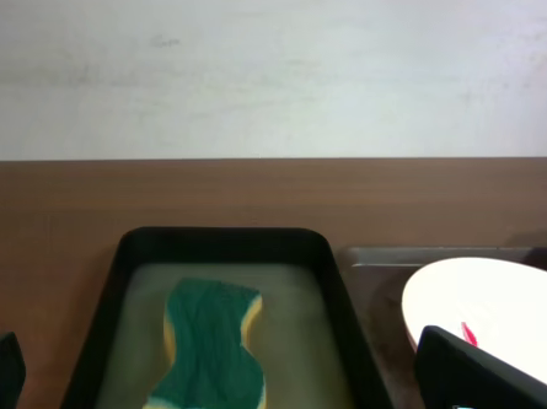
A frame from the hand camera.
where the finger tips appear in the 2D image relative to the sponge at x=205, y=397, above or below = above
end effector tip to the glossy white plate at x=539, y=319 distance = 361 millimetres
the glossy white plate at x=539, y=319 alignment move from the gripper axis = 266 millimetres to the right; 157 millimetres down
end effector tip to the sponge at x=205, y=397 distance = 158 millimetres
